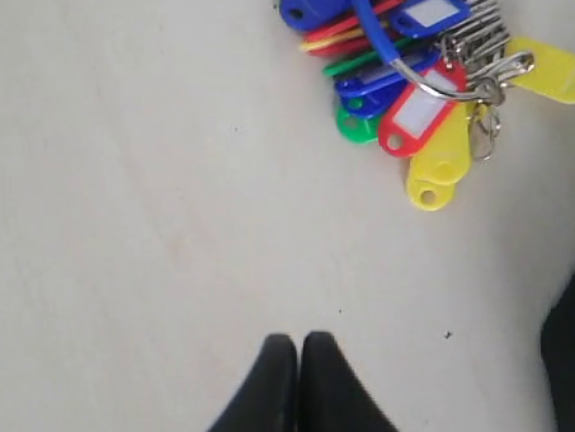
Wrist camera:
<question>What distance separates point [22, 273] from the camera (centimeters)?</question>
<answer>25.4cm</answer>
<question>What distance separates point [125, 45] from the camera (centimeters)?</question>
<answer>27.3cm</answer>
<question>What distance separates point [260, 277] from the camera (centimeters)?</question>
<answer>27.2cm</answer>
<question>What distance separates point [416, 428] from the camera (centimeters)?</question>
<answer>27.6cm</answer>
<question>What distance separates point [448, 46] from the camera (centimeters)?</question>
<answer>27.7cm</answer>
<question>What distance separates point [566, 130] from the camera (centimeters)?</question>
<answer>30.8cm</answer>
